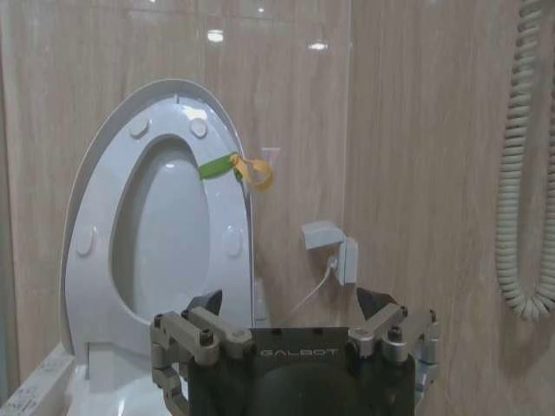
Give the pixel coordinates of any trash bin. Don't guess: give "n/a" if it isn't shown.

n/a

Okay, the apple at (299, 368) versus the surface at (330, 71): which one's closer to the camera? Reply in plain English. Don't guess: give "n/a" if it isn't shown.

n/a

